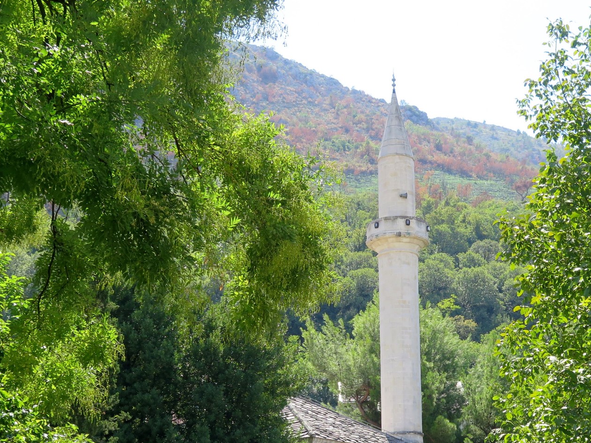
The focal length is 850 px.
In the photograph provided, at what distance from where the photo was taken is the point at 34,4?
30.3 feet

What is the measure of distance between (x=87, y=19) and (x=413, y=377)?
30.5 m

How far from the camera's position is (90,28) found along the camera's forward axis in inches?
295

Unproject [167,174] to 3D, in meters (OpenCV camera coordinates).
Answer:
(-1.24, -0.45, 8.42)

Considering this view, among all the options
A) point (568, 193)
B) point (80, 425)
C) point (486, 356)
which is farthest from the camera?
point (486, 356)

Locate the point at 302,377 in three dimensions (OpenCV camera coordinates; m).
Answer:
(0.25, 5.40, 29.25)

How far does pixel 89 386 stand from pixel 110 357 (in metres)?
1.75

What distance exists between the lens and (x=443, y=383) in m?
46.5

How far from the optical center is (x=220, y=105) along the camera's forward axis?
354 inches

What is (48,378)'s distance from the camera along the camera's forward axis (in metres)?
11.0

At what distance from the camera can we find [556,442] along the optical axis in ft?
31.6

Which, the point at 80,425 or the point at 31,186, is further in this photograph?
the point at 80,425

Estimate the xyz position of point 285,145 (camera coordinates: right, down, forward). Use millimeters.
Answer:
(-105, -810, 9292)

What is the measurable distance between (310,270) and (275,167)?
1.14 metres

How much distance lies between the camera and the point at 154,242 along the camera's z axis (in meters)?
7.90

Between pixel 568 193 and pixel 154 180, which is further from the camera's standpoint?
pixel 568 193

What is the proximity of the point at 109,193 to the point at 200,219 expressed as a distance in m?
1.30

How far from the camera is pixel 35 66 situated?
742 cm

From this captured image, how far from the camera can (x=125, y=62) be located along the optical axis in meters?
7.67

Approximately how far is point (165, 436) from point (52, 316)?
1692cm

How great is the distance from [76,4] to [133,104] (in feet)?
4.98

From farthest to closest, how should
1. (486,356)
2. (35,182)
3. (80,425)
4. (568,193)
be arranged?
(486,356) > (80,425) > (568,193) > (35,182)
